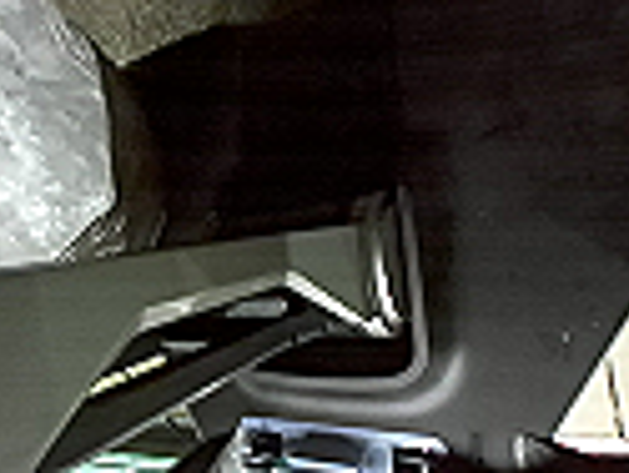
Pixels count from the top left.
What's the z-distance of the spot at pixel (500, 128) from the camera? (in centimeters)
Answer:
38.4
From the spot at pixel (420, 123), how far is the spot at pixel (133, 284)? (in centimeters)
Answer:
31.0
The spot at pixel (435, 294) nearer to the lens than the spot at pixel (239, 339)?
Answer:
nope
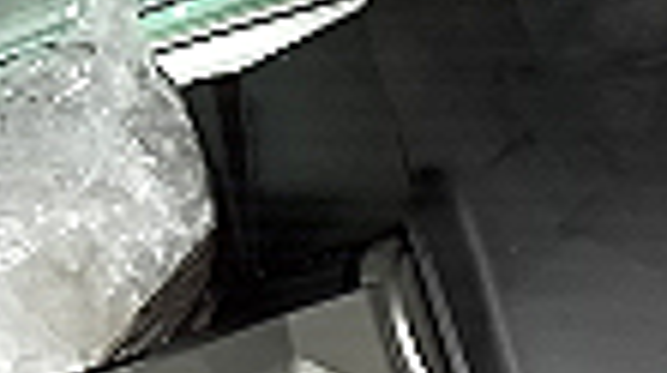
What's the z-distance of the spot at pixel (147, 267) from the camera? (in centimeters)
Answer:
36.6
From the spot at pixel (531, 141), how far is the spot at pixel (609, 63)? (in centimeters)
Answer:
7.8
The spot at pixel (609, 63) nearer to the lens than the spot at pixel (27, 237)?
Answer:
nope
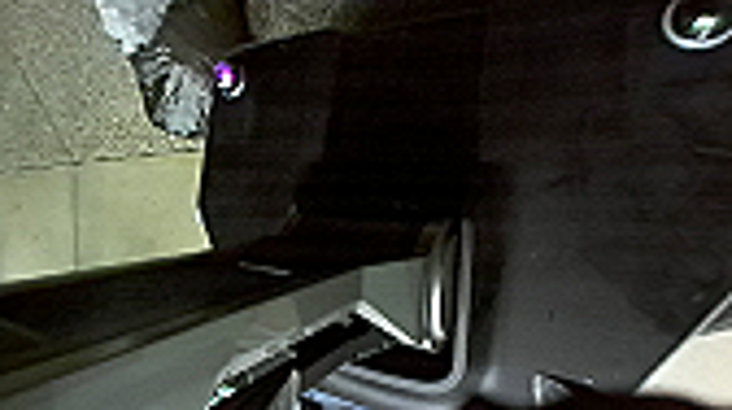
What's the z-distance of the spot at pixel (381, 41) from the camera? (in centimeters)
Answer:
48.5
From the spot at pixel (568, 54), how far is the spot at pixel (416, 250)? (in centimeters)
Answer:
24.2
The spot at pixel (32, 181) nearer to the lens than the spot at pixel (590, 28)?
Answer:
nope
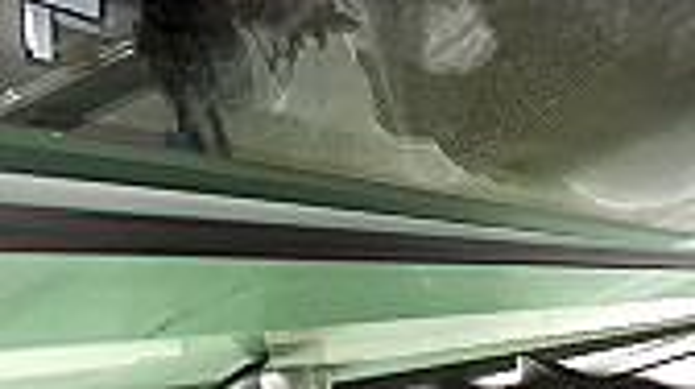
What's the z-distance of the spot at pixel (26, 246) from the camera? (in centimeters)
Answer:
13.0
From the spot at pixel (291, 353), how far is the spot at pixel (196, 208)? (in centimeters)
Answer:
9.6
The spot at pixel (291, 353) nearer to the lens than the spot at pixel (117, 246)?
Answer:
nope
